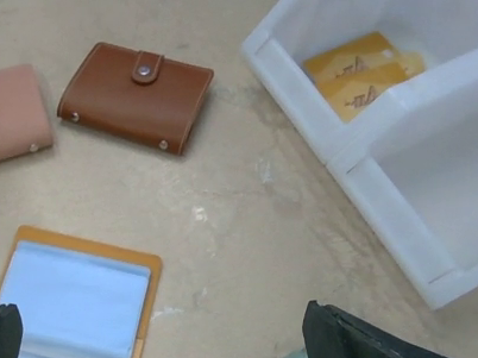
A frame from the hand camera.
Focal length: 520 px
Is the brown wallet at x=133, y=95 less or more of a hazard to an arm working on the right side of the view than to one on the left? Less.
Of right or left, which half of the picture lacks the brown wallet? Right.
